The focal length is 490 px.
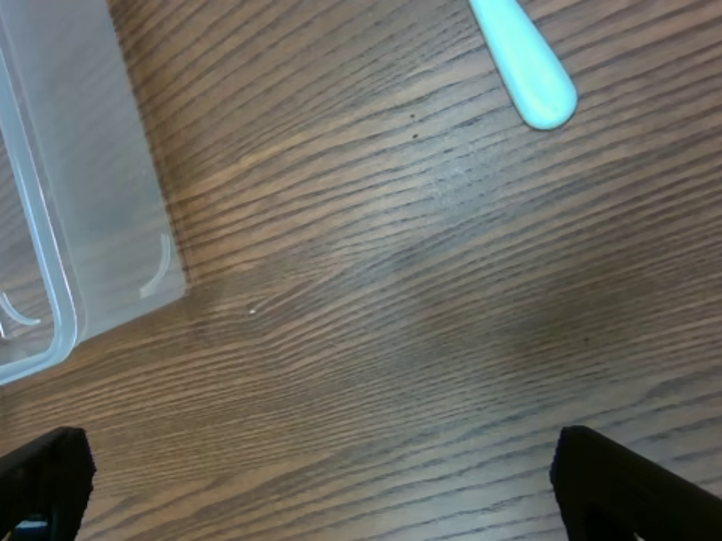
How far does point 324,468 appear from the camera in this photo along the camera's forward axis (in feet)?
0.863

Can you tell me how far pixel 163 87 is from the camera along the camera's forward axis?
260mm

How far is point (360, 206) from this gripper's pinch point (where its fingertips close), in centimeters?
16.0

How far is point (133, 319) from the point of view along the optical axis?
0.285 metres

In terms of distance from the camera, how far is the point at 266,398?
0.877ft

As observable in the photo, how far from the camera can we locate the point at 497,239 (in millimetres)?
226

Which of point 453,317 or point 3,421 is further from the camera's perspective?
point 3,421

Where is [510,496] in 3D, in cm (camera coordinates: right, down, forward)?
(7.1, 10.8, 23.9)

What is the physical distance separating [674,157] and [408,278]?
11.8 cm

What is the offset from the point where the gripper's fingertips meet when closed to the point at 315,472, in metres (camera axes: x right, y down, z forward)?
(-0.016, 0.076, 0.170)

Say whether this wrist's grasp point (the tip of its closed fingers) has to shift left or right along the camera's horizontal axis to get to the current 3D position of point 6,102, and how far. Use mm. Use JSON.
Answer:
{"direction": "left", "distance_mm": 127}

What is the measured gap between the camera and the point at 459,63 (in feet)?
0.724

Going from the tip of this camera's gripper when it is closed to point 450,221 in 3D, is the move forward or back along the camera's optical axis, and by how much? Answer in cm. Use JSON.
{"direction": "forward", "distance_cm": 13.5}

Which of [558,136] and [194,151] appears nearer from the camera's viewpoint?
[558,136]

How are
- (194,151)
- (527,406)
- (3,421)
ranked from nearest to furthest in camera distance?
(527,406) → (194,151) → (3,421)

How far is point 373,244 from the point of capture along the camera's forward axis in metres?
0.241

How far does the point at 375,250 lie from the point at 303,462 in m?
0.124

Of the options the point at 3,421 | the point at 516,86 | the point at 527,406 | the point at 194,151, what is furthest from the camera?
the point at 3,421

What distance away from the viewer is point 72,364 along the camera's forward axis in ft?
0.991

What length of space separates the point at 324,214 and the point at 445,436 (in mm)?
125

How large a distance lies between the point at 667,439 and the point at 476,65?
0.591ft

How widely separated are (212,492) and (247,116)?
0.716ft

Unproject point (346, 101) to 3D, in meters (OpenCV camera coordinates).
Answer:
(-0.007, -0.082, 0.235)

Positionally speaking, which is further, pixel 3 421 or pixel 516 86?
pixel 3 421

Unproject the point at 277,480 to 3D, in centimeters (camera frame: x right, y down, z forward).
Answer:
(-4.7, 11.8, 27.2)

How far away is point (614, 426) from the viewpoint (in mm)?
223

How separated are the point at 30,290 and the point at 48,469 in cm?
28.4
